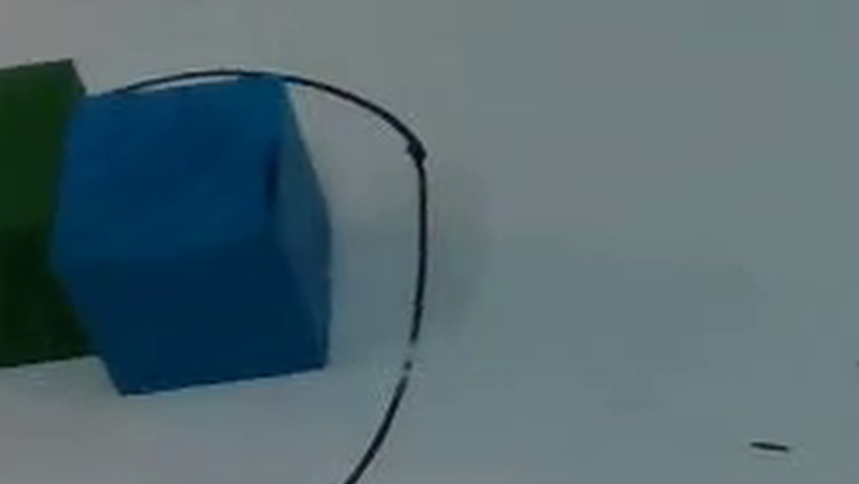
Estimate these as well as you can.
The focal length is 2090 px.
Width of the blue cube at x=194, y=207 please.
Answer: About 6.4 centimetres.
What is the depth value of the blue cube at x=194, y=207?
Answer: About 44.6 centimetres.
